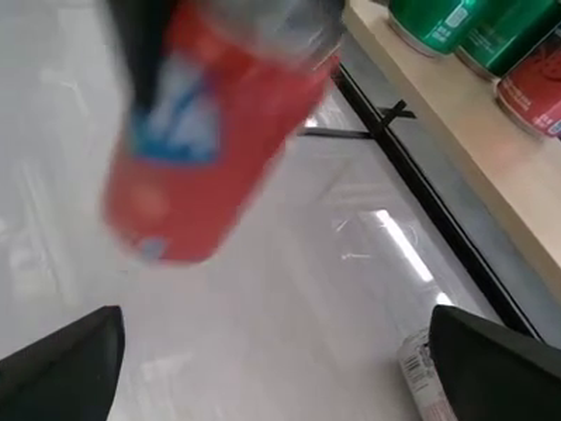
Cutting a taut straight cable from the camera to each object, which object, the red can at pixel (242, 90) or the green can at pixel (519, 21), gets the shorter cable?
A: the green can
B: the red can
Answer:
B: the red can
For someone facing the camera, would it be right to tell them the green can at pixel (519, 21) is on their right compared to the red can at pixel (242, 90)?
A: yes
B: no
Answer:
B: no
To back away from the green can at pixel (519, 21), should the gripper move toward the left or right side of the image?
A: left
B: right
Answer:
A: left
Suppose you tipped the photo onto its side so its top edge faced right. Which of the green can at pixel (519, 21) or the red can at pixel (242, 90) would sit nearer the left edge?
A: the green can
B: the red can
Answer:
B: the red can
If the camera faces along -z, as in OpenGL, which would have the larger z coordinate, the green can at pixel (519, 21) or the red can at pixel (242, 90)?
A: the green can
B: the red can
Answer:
B: the red can
